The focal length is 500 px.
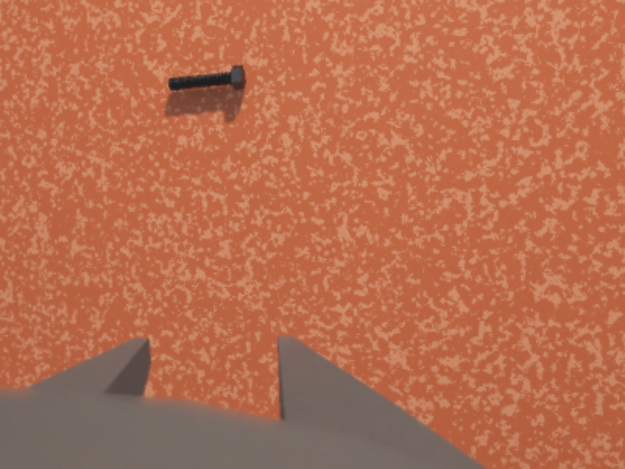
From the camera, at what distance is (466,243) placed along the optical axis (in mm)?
214

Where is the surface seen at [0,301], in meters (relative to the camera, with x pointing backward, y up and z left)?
(-0.237, -0.033, 0.155)

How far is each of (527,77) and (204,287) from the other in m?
0.16

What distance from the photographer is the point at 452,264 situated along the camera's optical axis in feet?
0.71

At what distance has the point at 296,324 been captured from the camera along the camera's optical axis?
0.23m

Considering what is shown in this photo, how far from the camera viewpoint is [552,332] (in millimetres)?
217

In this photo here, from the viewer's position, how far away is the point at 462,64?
203mm

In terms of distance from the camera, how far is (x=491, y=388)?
0.729 ft

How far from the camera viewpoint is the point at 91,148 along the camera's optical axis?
221 millimetres

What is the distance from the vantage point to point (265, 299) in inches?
8.86

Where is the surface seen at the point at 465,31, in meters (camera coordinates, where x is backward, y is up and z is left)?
(-0.201, 0.083, -0.062)
